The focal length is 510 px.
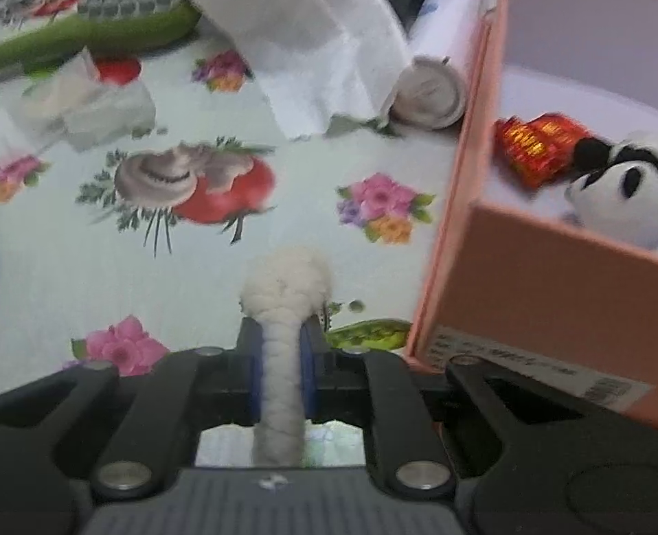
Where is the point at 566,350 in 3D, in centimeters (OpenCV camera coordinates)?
(8.4, 3.1, 16.5)

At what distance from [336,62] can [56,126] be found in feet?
0.703

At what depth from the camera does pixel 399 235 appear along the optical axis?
28.8 cm

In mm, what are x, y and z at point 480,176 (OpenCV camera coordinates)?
(45, -26, 145)

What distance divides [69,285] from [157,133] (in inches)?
5.23

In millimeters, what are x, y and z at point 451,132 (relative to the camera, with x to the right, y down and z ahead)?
(89, -95, 351)

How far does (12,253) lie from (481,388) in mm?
275

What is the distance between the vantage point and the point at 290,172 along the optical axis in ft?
1.030

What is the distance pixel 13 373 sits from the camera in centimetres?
21.5

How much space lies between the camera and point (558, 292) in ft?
0.478

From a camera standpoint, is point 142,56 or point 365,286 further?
point 142,56

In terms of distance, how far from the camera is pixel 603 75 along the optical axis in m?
0.392

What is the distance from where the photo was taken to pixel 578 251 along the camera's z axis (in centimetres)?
13.2

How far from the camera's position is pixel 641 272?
0.423ft

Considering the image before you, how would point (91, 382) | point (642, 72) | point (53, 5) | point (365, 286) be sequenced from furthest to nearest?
point (53, 5), point (642, 72), point (365, 286), point (91, 382)

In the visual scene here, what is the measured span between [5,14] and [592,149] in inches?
23.55

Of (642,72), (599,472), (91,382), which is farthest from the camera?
(642,72)

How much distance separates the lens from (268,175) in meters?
0.311

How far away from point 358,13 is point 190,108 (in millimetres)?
146

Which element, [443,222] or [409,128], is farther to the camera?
[409,128]

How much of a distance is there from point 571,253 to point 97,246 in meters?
0.240

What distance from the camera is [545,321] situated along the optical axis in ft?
0.515

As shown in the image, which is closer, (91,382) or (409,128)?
(91,382)
